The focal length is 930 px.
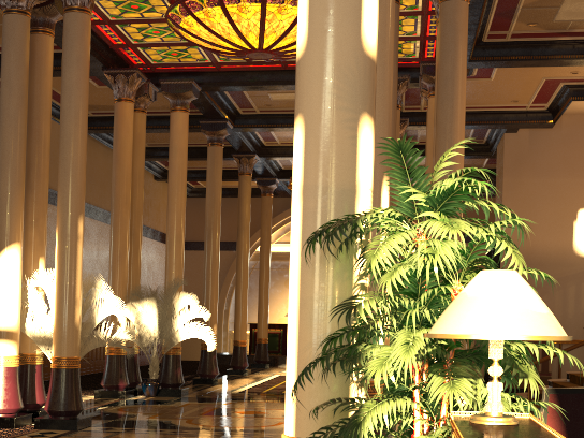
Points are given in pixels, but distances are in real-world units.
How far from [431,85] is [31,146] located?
701cm

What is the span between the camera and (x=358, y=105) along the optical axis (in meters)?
3.99

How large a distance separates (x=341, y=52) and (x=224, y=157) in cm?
2191

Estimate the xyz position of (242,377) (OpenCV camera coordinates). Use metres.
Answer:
(-1.20, 4.05, 23.56)

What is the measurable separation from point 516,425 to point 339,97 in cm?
179

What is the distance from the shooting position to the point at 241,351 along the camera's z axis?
24.6 meters

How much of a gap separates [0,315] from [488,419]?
1018cm

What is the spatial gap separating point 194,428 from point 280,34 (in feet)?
19.8

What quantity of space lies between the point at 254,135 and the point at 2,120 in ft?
40.3

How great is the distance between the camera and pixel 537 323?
2562 millimetres

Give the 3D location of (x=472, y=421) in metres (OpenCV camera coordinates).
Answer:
(0.53, 0.58, 2.66)

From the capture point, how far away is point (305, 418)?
384 centimetres

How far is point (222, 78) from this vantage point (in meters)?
18.1

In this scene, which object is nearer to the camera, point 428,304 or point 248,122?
point 428,304

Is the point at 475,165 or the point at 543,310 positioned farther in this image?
the point at 475,165

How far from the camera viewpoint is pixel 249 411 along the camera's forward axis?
14.4 meters

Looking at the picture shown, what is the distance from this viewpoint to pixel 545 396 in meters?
7.56

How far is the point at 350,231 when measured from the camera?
393 cm

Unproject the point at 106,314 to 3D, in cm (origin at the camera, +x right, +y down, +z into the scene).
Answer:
(-244, 127, 1234)

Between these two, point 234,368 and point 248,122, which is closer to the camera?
point 248,122

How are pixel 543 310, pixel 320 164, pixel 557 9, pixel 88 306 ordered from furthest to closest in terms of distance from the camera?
pixel 557 9
pixel 88 306
pixel 320 164
pixel 543 310

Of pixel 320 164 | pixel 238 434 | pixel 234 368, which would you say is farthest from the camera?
pixel 234 368

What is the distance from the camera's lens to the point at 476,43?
1607 centimetres
